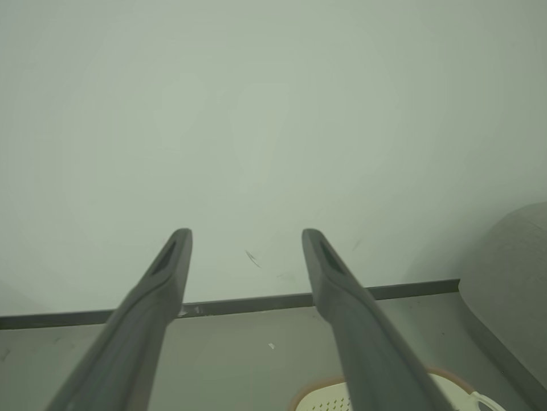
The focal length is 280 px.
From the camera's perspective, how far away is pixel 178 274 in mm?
86

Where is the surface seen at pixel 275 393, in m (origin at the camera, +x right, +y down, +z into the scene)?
(0.004, 0.361, 0.537)

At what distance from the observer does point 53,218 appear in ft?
1.770

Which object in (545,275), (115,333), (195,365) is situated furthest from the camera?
(195,365)

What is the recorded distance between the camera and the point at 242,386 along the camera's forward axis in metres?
0.546

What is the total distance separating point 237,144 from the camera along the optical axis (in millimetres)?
523

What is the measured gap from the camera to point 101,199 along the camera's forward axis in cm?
53.5

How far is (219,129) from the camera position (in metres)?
0.505

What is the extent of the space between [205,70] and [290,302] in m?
0.567

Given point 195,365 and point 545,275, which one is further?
point 195,365

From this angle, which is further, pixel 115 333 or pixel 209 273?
pixel 209 273

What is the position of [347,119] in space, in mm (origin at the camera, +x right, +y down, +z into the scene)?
(140, -161, 528)

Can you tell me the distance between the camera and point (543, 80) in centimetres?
53.8

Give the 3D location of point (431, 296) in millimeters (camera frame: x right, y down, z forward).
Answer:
(417, 242, 763)

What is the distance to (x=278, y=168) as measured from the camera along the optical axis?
1.821ft

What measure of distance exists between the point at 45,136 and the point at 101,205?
6.38 inches

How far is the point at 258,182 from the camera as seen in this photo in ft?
1.853

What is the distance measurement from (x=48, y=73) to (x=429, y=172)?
74.4cm

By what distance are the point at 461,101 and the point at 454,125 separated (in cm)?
4.7

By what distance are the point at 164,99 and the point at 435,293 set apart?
0.808 metres

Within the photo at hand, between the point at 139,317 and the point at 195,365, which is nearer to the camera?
the point at 139,317

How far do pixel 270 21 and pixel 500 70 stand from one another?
0.436 meters

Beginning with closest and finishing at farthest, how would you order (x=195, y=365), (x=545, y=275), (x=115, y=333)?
(x=115, y=333)
(x=545, y=275)
(x=195, y=365)
